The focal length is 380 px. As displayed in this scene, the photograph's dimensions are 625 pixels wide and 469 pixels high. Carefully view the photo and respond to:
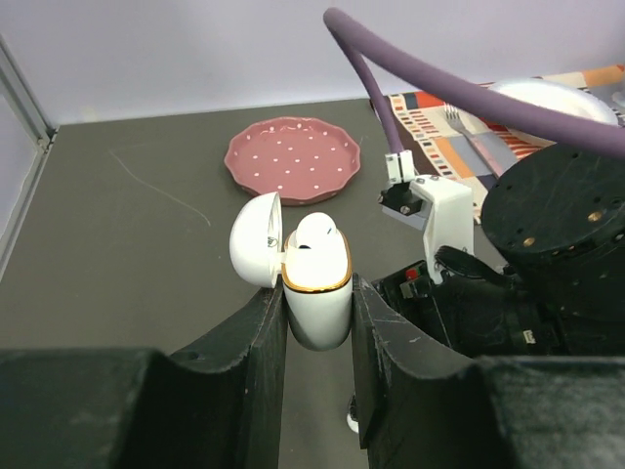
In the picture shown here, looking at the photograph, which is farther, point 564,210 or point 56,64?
point 56,64

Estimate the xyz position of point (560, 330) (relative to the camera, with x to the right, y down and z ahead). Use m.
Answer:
(0.117, 0.046, 0.182)

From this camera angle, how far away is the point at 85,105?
2.107 feet

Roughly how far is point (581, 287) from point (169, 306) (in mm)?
378

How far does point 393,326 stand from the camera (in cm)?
9.4

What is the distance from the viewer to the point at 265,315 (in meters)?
0.10

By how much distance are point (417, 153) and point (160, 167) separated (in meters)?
0.39

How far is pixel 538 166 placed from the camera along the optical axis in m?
0.15

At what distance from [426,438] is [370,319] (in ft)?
0.16

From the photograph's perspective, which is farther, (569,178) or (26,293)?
(26,293)

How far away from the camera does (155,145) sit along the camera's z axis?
1.974 ft

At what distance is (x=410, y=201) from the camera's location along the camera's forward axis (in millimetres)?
241

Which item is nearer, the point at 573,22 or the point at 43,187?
the point at 43,187

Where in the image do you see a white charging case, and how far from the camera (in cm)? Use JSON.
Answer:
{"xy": [317, 283], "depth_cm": 11.5}

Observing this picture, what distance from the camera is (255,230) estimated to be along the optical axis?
117 mm

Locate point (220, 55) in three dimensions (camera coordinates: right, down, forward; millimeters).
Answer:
(-163, -301, 634)

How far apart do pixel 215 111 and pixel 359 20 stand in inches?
11.51

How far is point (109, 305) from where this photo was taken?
41.0cm
